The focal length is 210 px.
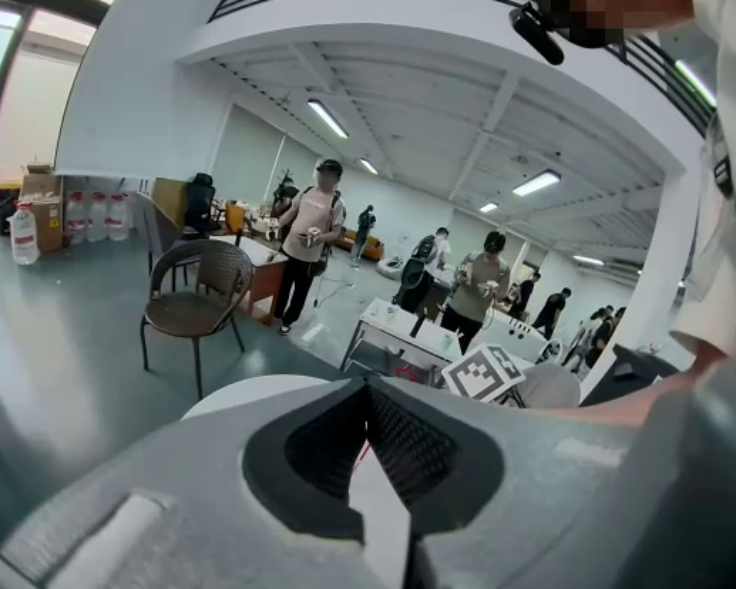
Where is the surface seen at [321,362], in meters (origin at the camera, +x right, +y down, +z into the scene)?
(-0.349, 0.509, 1.568)

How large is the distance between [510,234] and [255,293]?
17.995ft

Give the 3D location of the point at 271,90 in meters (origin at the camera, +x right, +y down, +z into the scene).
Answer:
(-1.695, -3.484, 2.570)

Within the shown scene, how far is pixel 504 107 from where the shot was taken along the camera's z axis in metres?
1.245

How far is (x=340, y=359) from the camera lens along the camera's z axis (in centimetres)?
212.3

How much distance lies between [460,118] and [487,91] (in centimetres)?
66.3

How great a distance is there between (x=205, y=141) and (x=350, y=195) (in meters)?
3.709

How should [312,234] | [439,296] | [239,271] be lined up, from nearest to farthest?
[239,271], [312,234], [439,296]

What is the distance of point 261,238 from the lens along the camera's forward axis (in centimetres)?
396.9

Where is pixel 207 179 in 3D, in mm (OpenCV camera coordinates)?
(-2702, -1858, 2787)

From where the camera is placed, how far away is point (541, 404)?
33.45 inches

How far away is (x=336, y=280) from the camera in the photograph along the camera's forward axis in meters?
4.038

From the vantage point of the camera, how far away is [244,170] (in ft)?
11.757

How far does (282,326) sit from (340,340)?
0.661 meters

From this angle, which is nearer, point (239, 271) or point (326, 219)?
point (239, 271)

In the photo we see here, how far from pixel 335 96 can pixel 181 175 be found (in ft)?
8.811

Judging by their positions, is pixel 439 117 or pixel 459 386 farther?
pixel 439 117

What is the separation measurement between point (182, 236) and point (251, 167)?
2034mm

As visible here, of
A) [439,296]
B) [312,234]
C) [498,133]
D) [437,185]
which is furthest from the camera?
[437,185]

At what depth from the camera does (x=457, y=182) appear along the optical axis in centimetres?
394.4

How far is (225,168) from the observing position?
3186mm

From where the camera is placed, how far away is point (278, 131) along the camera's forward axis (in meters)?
3.762

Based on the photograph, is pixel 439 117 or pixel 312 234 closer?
pixel 312 234
